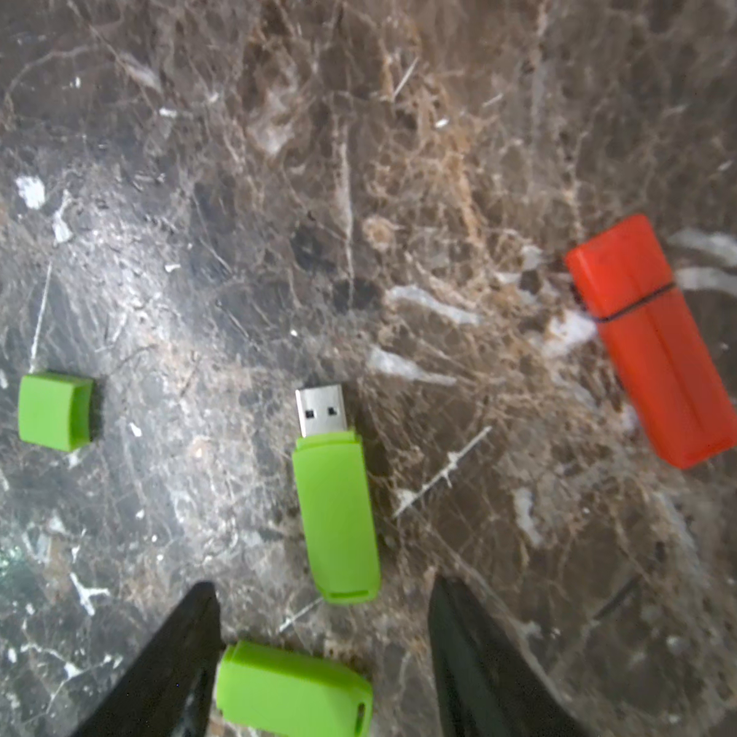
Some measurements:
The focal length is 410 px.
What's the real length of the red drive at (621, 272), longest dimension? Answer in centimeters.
5.5
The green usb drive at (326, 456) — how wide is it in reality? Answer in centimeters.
1.8
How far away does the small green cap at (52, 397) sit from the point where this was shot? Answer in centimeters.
11.4
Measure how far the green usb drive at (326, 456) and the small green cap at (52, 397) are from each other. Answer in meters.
0.077
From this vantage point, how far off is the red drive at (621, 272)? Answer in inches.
3.7
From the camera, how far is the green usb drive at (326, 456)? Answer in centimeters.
10.6
